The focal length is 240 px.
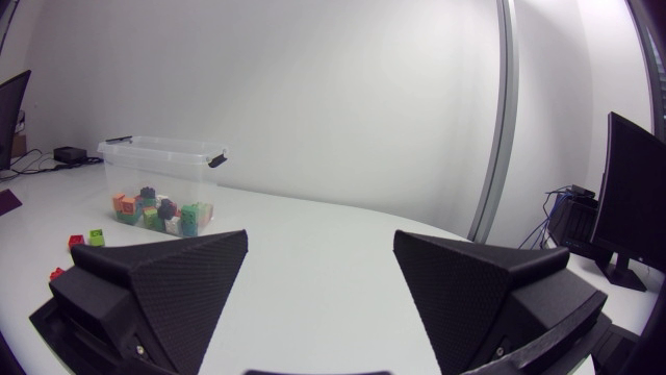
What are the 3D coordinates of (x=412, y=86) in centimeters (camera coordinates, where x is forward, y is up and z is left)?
(74.7, 31.0, -31.1)

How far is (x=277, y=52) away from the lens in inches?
28.08

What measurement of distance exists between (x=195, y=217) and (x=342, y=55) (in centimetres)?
65.6

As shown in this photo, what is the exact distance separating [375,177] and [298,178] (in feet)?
0.87

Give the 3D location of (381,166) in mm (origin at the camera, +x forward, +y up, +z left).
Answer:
(804, 33, -200)

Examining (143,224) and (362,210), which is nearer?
(143,224)

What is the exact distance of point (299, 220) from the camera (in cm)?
62.0

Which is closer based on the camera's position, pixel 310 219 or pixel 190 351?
pixel 190 351

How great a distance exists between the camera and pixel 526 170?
807 mm

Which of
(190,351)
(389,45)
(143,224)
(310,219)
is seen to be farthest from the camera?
(389,45)

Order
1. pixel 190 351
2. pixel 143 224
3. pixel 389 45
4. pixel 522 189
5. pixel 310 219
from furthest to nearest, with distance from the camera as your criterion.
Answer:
pixel 522 189, pixel 389 45, pixel 310 219, pixel 143 224, pixel 190 351

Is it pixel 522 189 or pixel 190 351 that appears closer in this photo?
pixel 190 351

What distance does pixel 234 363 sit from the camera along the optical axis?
18.5 cm

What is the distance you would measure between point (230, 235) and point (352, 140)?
0.72 m

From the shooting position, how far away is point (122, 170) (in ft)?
1.15

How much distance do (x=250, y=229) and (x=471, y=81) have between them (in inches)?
36.30

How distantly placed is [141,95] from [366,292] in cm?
103.9

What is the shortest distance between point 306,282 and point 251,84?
646mm

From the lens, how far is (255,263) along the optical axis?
396 millimetres

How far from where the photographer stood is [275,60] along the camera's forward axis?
71.9cm

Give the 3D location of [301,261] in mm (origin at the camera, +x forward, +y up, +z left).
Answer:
(429, -164, 42)

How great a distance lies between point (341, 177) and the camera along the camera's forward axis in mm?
810

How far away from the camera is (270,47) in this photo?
0.71m
